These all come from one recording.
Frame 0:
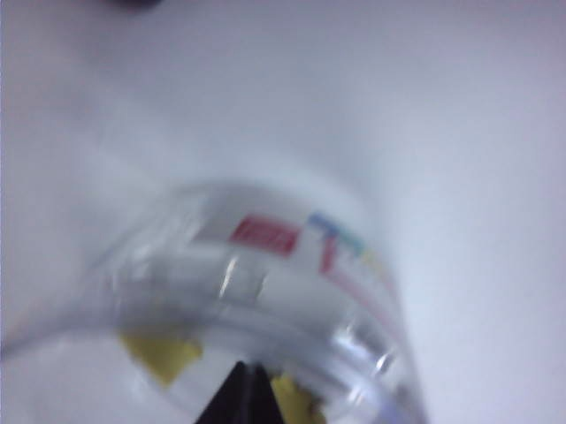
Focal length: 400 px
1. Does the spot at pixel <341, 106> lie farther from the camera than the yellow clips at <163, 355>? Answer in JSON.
{"answer": false}
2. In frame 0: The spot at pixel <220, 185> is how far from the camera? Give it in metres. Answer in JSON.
{"answer_m": 0.120}
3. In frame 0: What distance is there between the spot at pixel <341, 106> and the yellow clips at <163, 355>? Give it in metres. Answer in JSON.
{"answer_m": 0.097}
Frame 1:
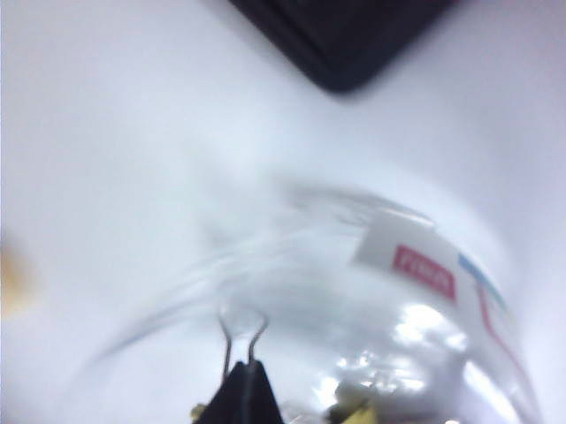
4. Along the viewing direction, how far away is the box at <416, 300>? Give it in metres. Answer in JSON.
{"answer_m": 0.120}
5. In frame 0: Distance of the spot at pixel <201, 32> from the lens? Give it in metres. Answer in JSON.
{"answer_m": 0.105}
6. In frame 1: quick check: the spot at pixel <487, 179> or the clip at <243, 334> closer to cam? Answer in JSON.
{"answer": "spot at pixel <487, 179>"}
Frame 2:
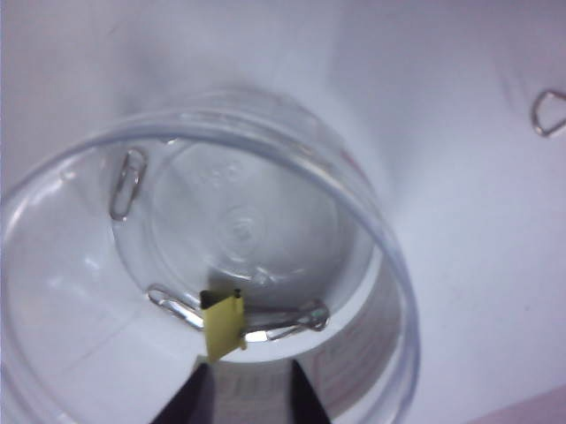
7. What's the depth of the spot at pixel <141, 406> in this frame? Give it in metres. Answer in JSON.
{"answer_m": 0.180}
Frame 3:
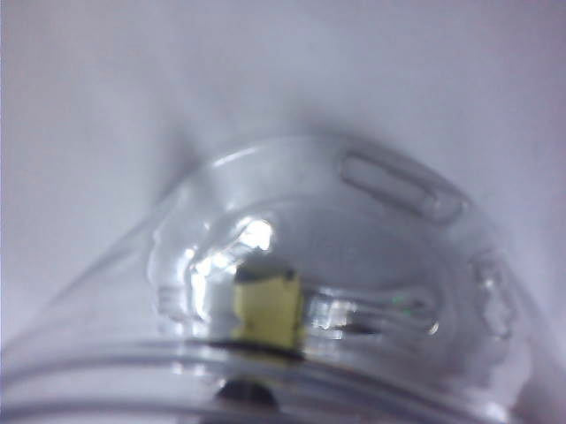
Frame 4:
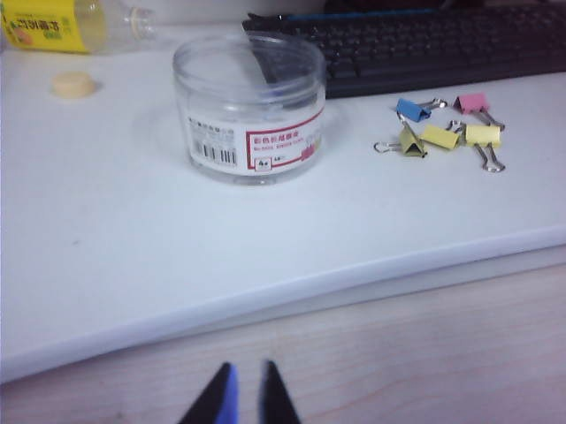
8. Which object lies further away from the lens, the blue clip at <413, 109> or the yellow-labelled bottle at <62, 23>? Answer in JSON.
{"answer": "yellow-labelled bottle"}
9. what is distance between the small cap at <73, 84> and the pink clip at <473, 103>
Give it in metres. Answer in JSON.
{"answer_m": 0.349}
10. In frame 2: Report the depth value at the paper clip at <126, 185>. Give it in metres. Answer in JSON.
{"answer_m": 0.140}
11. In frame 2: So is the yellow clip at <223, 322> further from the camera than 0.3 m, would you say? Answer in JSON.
{"answer": false}
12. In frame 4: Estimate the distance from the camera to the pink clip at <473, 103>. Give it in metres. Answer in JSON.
{"answer_m": 0.350}
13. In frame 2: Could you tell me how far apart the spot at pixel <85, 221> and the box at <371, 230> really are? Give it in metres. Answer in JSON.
{"answer_m": 0.103}
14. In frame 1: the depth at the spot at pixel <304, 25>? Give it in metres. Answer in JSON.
{"answer_m": 0.083}
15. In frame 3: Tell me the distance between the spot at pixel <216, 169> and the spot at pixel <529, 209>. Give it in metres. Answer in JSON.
{"answer_m": 0.066}
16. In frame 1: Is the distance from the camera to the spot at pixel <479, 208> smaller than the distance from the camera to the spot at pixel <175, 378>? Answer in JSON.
{"answer": true}
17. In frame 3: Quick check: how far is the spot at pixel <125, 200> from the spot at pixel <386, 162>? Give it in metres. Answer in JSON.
{"answer_m": 0.062}
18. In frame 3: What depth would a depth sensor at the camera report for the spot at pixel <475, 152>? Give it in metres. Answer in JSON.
{"answer_m": 0.077}
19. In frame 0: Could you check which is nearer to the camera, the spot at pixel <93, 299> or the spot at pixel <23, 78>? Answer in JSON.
{"answer": "spot at pixel <23, 78>"}
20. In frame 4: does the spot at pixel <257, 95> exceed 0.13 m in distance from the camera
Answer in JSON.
{"answer": true}
